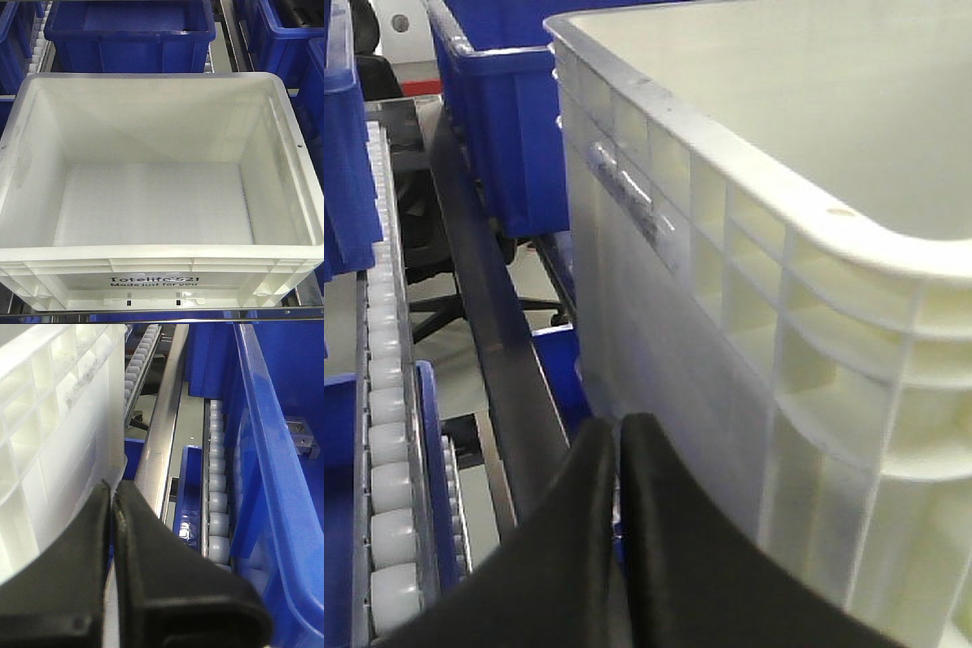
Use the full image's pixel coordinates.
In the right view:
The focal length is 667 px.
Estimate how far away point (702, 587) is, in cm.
6.8
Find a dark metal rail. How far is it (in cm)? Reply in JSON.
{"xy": [490, 366], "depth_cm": 43.0}
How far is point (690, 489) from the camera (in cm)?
9.1
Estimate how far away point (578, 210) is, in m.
0.364
